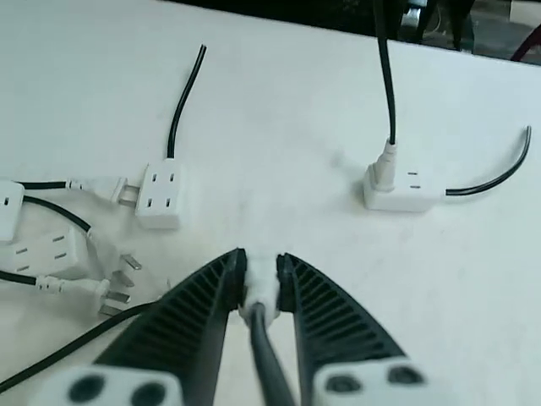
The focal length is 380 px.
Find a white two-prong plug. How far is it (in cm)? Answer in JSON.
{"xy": [393, 188], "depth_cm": 25.4}
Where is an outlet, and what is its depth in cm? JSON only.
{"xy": [12, 192], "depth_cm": 25.5}
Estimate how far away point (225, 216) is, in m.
0.263
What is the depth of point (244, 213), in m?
0.265
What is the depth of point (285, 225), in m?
0.262
